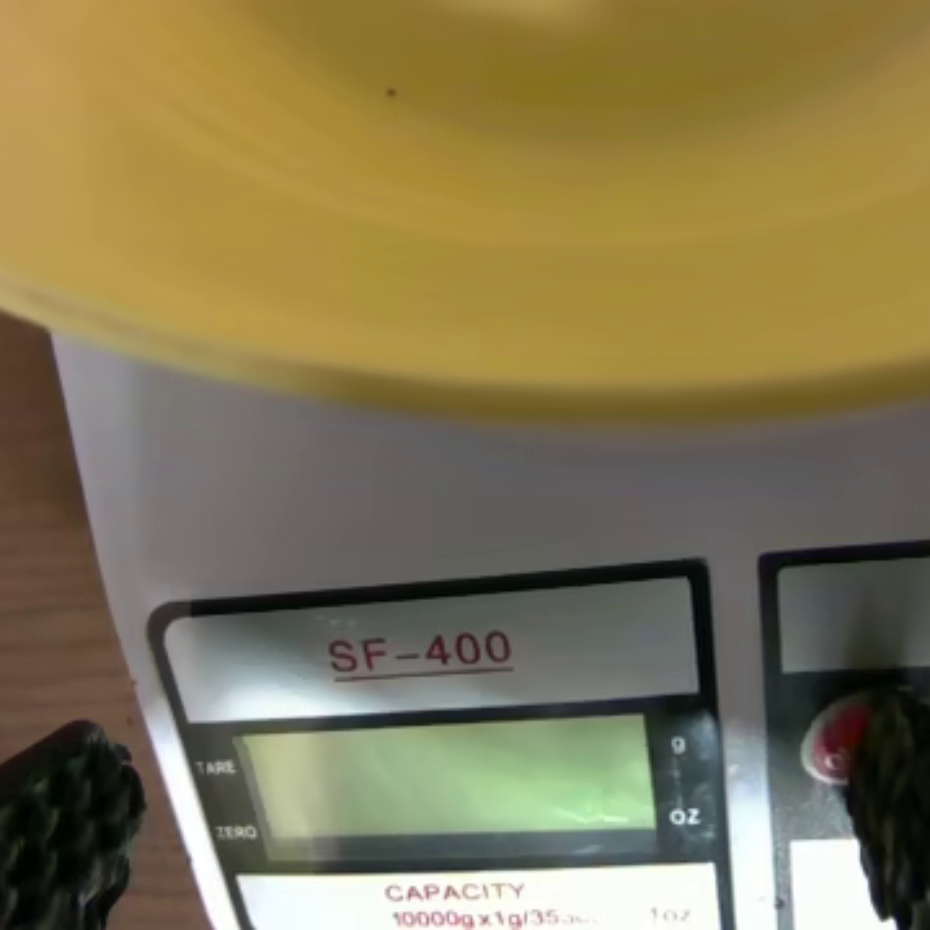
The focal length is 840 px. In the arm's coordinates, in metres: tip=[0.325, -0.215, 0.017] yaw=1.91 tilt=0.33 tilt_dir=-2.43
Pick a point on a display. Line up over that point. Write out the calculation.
Display: pixel (517, 776)
Going straight down, the gripper lands at: (486, 734)
Offset right in the picture ≈ 0.003 m
Offset up in the picture ≈ -0.005 m
Picture right, in the arm's axes = (cos(yaw), sin(yaw)) = (cos(1.91), sin(1.91)) = (-0.333, 0.943)
Picture up, in the arm's axes = (-sin(yaw), cos(yaw)) = (-0.943, -0.333)
Move = offset right · picture right + offset up · picture up = 0.003 · (-0.333, 0.943) + (-0.005) · (-0.943, -0.333) = (0.004, 0.004) m
Target = tip + move = (0.325, -0.215) + (0.004, 0.004) = (0.329, -0.211) m
Distance to move = √(0.004² + 0.004²) = 0.006 m
Already lined up (within 0.02 m)? 0.006 < 0.02, so yes
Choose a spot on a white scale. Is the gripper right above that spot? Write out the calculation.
White scale: pixel (443, 603)
Going straight down, the gripper lands at: (486, 734)
Offset right in the picture ≈ -0.005 m
Offset up in the picture ≈ 0.018 m
Picture right, in the arm's axes = (cos(yaw), sin(yaw)) = (cos(1.91), sin(1.91)) = (-0.333, 0.943)
Picture up, in the arm's axes = (-sin(yaw), cos(yaw)) = (-0.943, -0.333)
Move = offset right · picture right + offset up · picture up = -0.005 · (-0.333, 0.943) + 0.018 · (-0.943, -0.333) = (-0.015, -0.011) m
Target = tip + move = (0.325, -0.215) + (-0.015, -0.011) = (0.310, -0.226) m
Distance to move = √((-0.015)² + (-0.011)²) = 0.019 m
Lined up (within 0.02 m)? 0.019 < 0.02, so yes
